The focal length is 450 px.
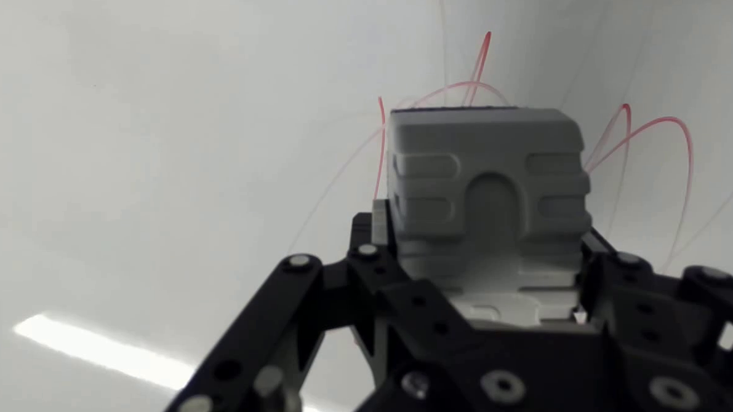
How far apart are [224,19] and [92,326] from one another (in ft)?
0.841

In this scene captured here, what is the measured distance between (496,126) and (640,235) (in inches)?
8.35

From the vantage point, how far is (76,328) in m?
0.356

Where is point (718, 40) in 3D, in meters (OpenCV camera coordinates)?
(0.204, -0.096, 0.261)

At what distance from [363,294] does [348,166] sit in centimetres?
19.5

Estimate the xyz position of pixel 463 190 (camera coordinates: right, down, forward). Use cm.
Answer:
(2.8, -0.4, 13.2)

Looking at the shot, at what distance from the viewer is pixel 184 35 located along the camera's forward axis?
0.295 m

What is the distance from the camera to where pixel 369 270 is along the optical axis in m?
0.119

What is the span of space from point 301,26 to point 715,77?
25.1cm

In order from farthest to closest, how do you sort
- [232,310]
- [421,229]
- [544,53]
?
[232,310]
[544,53]
[421,229]

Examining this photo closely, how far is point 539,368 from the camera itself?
8.8 cm

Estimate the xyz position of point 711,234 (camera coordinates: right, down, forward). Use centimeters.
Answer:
(21.8, 1.8, 28.4)

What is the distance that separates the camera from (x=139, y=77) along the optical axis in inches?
11.96

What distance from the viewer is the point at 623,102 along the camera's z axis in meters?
0.274

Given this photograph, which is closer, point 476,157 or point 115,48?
point 476,157

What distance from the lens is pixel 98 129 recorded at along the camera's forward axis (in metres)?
0.315

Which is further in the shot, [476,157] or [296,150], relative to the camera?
[296,150]

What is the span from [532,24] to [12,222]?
0.390 m

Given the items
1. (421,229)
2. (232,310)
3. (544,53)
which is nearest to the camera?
(421,229)

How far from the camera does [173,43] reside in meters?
0.297

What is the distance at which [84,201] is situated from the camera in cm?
32.8

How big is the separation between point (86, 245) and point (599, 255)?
1.135 feet

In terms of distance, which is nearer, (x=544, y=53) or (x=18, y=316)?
(x=544, y=53)
